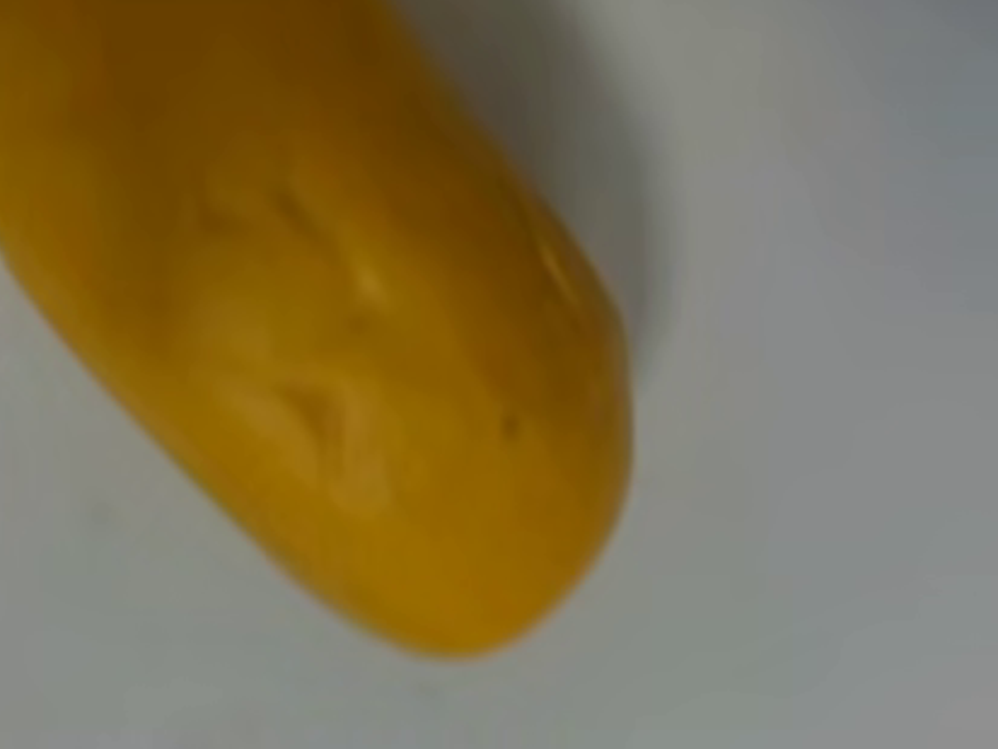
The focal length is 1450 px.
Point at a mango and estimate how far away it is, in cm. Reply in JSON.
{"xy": [245, 196], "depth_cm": 15.4}
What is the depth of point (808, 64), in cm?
20.3
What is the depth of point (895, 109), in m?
0.21
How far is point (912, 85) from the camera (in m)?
0.21
